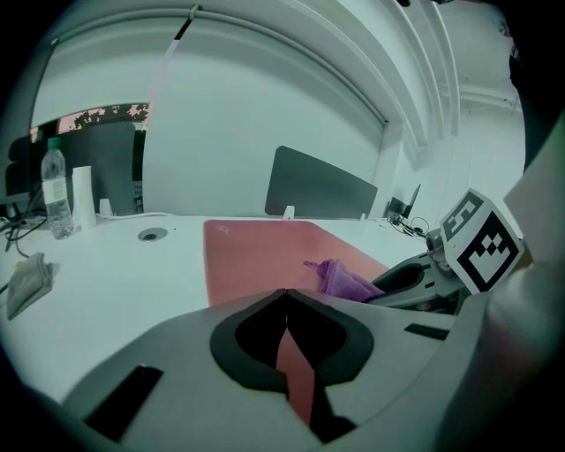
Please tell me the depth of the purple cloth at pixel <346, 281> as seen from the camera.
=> approximately 158mm
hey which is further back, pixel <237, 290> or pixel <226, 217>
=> pixel <226, 217>
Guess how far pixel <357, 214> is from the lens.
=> approximately 768mm
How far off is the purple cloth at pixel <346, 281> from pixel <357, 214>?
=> approximately 728mm
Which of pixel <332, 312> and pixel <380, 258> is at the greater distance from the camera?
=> pixel <380, 258>
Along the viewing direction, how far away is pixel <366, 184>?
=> approximately 699mm
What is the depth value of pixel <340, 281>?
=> approximately 156mm
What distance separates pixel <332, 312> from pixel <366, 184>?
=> approximately 836mm
